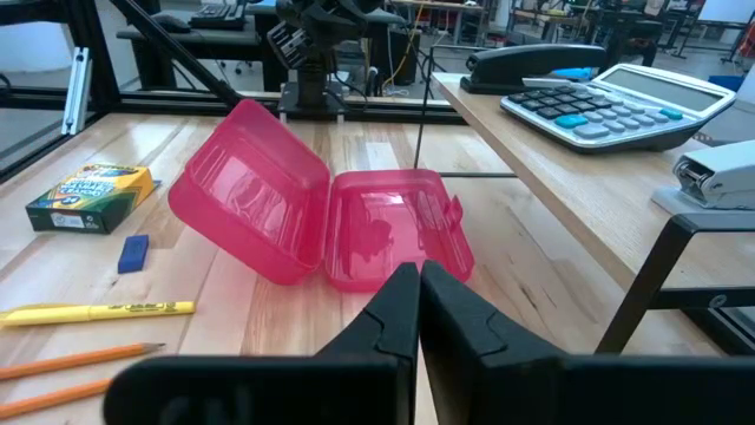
- From the camera's view, if the gripper moved a little leftward, would the space between it and the black stapler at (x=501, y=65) get smaller or larger?
Options: smaller | larger
- larger
- If the frame stays fixed, which way must the picture move to put the black stapler in the centre, left or right?
Options: right | left
- left
